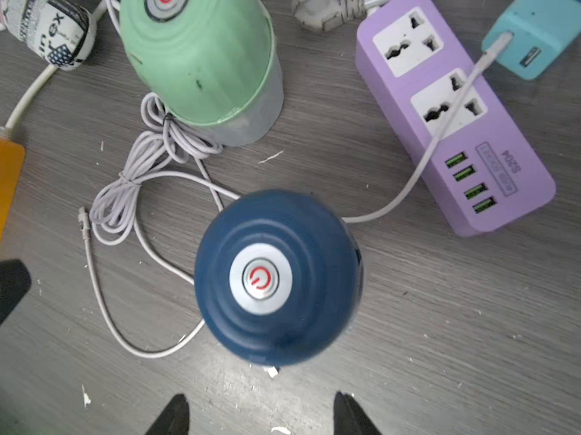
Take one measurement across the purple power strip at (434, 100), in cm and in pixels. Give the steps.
Actual span ≈ 15.5 cm
Endpoints: (376, 12), (513, 220)
Span in the image = √((513 - 376)² + (220 - 12)²) = 249 px
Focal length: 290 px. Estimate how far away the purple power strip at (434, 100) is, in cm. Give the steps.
Distance = focal length × actual span / span in the image = 290 × 15.5 / 249 = 18.1 cm
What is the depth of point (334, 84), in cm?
23.9
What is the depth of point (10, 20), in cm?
29.8
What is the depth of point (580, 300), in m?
0.185
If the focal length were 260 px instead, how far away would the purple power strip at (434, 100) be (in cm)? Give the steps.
Distance = focal length × actual span / span in the image = 260 × 15.5 / 249 = 16.2 cm
